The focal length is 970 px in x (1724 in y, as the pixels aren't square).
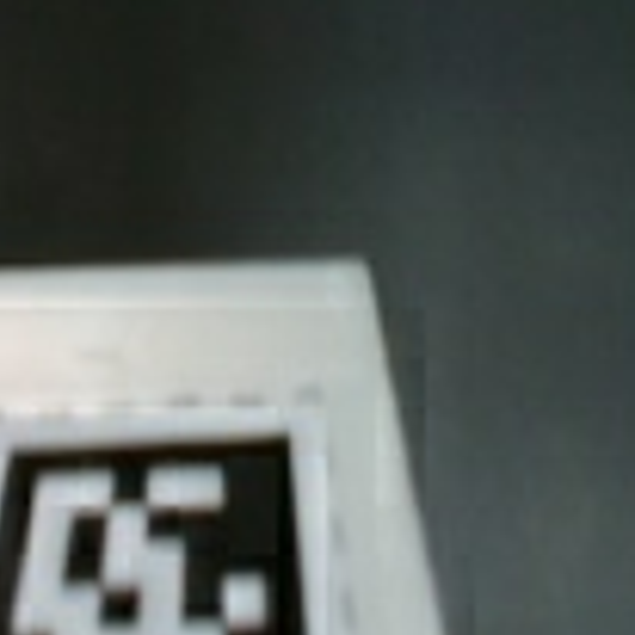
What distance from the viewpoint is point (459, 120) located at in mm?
140

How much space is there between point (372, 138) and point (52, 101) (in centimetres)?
4.6

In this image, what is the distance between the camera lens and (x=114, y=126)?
5.43 inches

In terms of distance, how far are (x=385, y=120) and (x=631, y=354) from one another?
0.04 meters

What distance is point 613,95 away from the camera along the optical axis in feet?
0.46

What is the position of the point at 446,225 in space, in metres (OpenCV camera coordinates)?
(0.019, -0.008, 0.143)

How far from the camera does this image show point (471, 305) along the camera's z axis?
0.481 feet

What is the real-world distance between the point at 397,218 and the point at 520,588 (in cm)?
4.0

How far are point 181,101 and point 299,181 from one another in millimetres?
18

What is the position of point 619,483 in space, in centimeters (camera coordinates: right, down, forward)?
(4.6, 1.4, 15.4)

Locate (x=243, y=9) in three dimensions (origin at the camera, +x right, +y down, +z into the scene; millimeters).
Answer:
(-10, -24, 135)

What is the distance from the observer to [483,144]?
141 millimetres

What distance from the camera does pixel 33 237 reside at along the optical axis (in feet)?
0.46

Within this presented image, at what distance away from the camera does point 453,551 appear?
156mm

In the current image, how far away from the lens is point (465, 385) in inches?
5.88

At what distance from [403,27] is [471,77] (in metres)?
0.01

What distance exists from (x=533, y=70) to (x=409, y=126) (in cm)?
1.8

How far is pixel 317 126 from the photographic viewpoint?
0.14 m
